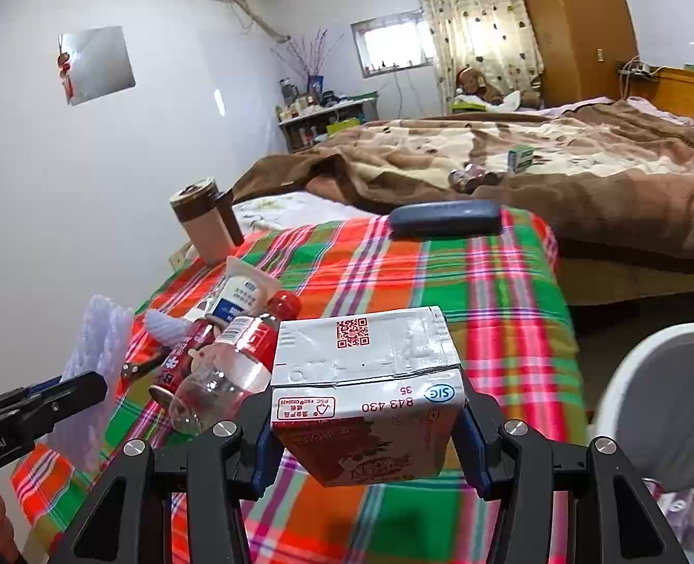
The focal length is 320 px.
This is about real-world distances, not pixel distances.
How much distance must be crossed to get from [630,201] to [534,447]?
64.3 cm

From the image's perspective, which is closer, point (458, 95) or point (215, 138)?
point (215, 138)

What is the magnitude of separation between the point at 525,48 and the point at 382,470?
9.044 ft

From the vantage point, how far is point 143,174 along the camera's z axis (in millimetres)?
1190

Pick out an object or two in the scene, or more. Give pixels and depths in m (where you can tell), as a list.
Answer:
- clear bottle (222, 374)
- red-and-white drink carton (368, 400): 0.080 m

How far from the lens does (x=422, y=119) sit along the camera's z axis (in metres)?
1.502

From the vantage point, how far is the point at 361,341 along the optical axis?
0.096 metres

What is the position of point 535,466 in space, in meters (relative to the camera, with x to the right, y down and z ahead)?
(0.044, 0.044, 0.057)

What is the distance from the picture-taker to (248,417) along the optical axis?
0.086 m

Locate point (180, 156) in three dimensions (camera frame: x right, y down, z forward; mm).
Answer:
(-859, -638, 1396)

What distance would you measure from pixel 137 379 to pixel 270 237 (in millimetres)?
310

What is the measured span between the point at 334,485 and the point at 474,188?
68.2 cm

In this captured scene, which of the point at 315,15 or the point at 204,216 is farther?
the point at 315,15

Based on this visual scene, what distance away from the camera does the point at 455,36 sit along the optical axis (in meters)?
1.817

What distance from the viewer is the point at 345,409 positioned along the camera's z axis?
0.079 meters

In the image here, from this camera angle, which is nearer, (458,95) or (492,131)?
(492,131)

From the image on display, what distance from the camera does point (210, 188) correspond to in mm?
453

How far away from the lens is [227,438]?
73mm
